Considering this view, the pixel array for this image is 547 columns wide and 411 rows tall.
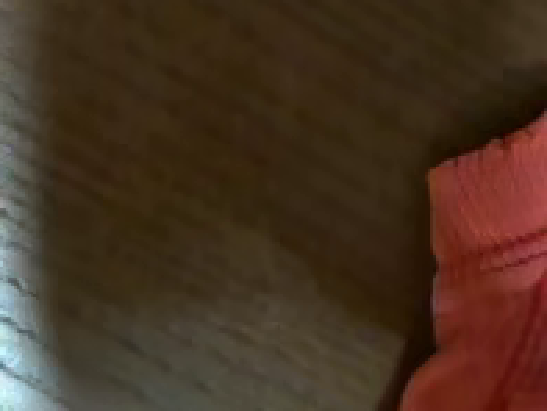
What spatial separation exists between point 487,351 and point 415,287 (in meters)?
0.015

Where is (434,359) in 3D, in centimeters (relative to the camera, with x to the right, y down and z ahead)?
(2.5, 2.4, 13.7)

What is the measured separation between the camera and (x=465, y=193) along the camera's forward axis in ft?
0.433

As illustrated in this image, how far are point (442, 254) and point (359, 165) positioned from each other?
0.061 feet

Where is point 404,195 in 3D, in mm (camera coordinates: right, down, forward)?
(19, -1, 134)

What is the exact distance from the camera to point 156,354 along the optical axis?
0.133 metres

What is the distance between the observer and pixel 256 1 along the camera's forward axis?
0.125 metres

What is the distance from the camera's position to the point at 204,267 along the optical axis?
13.1 cm

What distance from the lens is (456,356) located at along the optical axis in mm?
135

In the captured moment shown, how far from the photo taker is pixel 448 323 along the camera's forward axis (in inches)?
5.36

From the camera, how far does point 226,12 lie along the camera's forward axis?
125mm

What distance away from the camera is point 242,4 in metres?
0.125

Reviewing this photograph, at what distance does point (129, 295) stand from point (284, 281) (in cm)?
2.3

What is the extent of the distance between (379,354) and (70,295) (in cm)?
4.7

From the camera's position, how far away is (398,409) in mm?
140

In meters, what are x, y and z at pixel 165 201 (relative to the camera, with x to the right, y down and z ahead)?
(-0.015, 0.000, 0.129)
